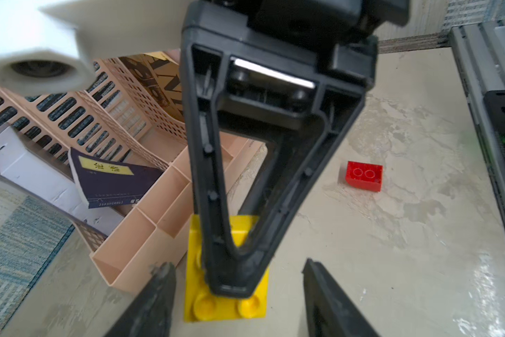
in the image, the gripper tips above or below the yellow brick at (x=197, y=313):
above
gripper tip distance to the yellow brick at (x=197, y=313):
21 millimeters
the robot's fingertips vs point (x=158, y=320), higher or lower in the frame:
higher
